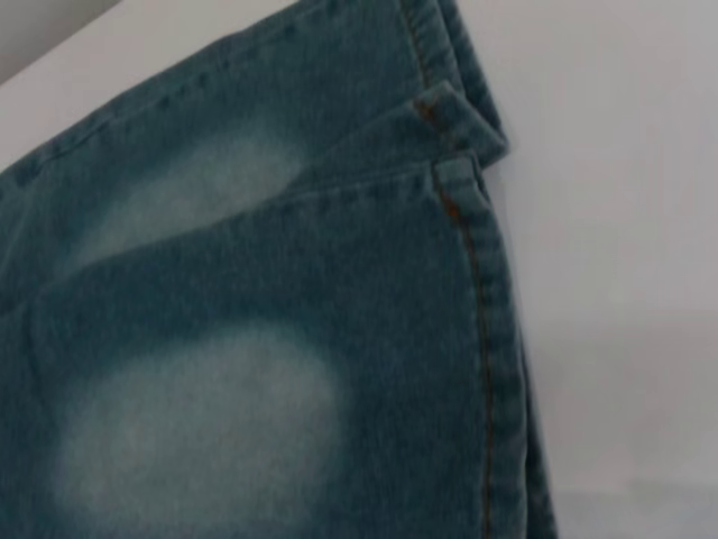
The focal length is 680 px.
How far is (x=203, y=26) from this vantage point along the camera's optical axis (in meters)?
0.402

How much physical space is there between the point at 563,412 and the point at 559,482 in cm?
2.3

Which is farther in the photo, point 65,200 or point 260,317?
point 65,200

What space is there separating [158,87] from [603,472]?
321 millimetres

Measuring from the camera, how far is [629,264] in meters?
0.236

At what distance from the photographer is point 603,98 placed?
258 mm

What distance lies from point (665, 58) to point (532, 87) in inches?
1.94

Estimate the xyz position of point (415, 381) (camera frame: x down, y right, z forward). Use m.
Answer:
(0.042, 0.019, 0.262)

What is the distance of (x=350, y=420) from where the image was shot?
0.894 feet

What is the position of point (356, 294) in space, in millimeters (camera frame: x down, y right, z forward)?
(10, -4, 282)

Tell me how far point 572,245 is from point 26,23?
43.2cm

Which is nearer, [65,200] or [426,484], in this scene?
[426,484]

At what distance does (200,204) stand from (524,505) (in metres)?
0.219

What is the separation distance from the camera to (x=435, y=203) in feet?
0.872

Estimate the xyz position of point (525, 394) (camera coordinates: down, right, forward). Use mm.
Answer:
(43, 56, 240)

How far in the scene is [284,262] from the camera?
29.8 centimetres

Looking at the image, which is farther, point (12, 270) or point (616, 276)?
point (12, 270)

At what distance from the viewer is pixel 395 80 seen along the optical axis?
0.309 meters

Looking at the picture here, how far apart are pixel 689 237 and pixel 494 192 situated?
0.240 feet

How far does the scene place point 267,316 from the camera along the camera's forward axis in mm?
303

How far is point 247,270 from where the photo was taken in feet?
1.007
